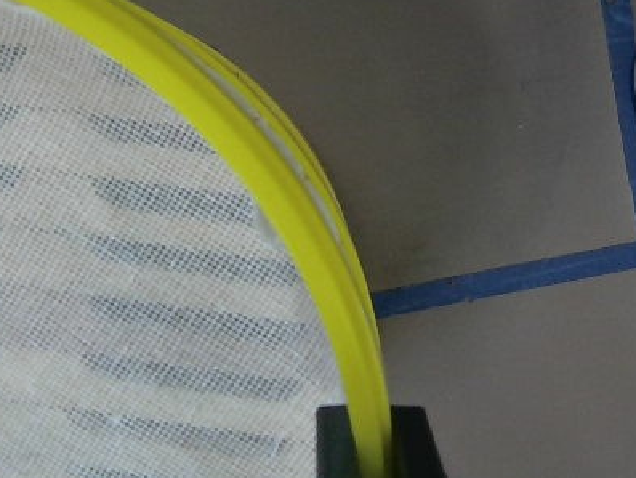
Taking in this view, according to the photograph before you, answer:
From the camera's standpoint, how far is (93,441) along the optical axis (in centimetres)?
18.9

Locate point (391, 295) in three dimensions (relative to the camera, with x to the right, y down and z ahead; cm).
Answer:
(2.7, 2.1, 27.5)

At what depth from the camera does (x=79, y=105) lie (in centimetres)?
16.7

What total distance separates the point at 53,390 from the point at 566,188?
182 mm

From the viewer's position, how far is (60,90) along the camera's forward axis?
0.166 meters

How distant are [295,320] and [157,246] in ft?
0.121

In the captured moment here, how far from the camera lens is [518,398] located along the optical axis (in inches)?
11.14

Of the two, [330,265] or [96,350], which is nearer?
[330,265]

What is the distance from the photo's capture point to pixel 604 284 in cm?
27.4

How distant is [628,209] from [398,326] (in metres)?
0.093

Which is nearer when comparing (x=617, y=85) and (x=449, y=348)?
(x=617, y=85)

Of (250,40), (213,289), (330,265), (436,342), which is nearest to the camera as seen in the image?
(330,265)

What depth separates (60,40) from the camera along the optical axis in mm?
162

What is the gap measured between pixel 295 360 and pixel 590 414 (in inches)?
6.10

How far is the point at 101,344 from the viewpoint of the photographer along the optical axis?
184 millimetres

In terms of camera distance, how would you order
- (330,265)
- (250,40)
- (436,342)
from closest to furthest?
(330,265)
(250,40)
(436,342)

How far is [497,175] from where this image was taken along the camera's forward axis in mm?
266

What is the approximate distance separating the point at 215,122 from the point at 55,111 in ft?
0.174

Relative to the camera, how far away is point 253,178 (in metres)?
0.138

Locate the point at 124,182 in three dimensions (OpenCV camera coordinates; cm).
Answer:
(-4.5, -1.3, 17.2)

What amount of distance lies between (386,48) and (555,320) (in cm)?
11.6

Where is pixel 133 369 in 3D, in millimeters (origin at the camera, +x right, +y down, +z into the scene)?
(-45, 32, 185)

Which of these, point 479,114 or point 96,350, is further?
point 479,114
